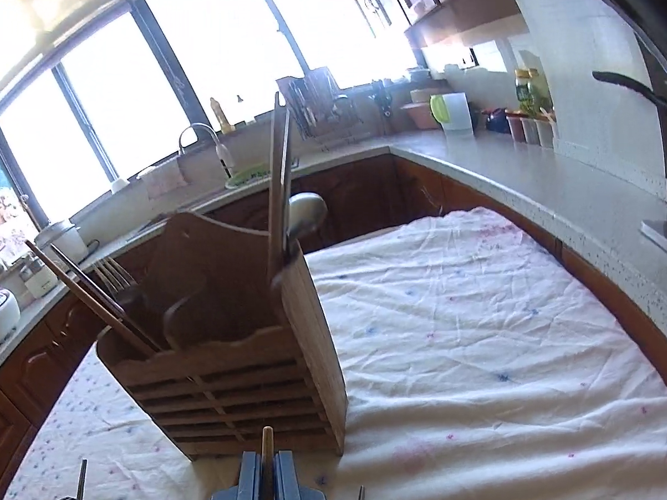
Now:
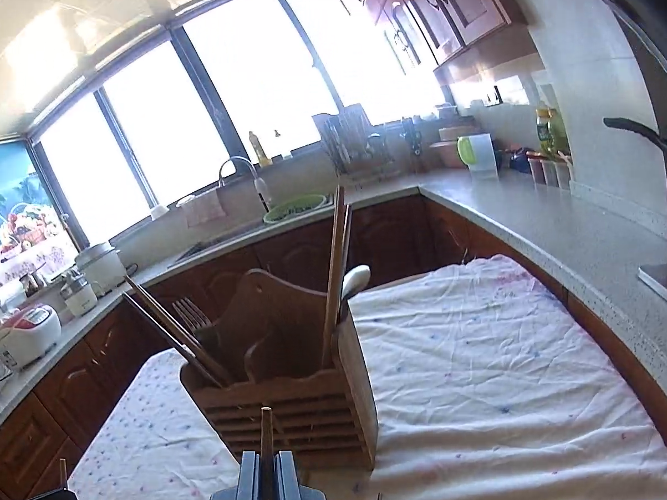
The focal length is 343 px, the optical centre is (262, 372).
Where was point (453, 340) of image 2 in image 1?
[434, 295]
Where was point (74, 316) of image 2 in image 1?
[35, 298]
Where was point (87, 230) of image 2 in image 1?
[47, 209]
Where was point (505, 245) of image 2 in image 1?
[486, 198]
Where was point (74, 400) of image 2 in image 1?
[36, 385]
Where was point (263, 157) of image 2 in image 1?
[225, 123]
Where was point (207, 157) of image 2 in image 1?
[167, 126]
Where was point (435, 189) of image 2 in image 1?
[406, 147]
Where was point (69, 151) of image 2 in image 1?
[27, 130]
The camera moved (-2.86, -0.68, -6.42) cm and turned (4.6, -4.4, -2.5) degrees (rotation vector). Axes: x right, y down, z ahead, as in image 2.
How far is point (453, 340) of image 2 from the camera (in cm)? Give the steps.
In image 1: (434, 295)
Lens distortion: too large to triangulate
Depth: about 38.9 cm
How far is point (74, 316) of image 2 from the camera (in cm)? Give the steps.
In image 1: (35, 298)
Lens distortion: too large to triangulate
Depth: about 162.0 cm
